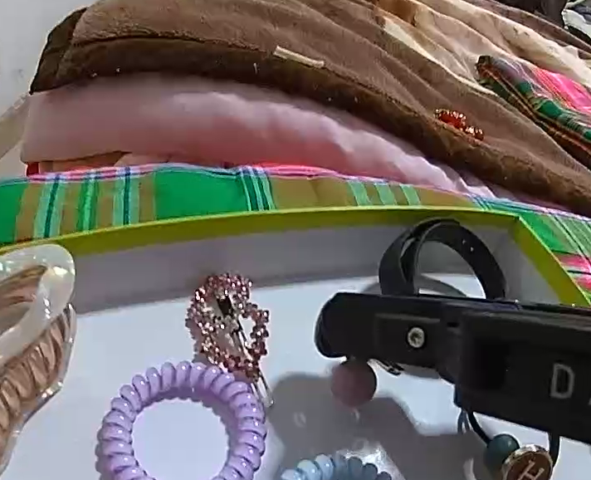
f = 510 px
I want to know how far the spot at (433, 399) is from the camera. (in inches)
7.1 in.
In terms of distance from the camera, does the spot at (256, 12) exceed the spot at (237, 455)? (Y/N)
Y.
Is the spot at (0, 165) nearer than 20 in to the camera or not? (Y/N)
N.
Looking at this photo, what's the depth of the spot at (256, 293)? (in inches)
8.1 in.
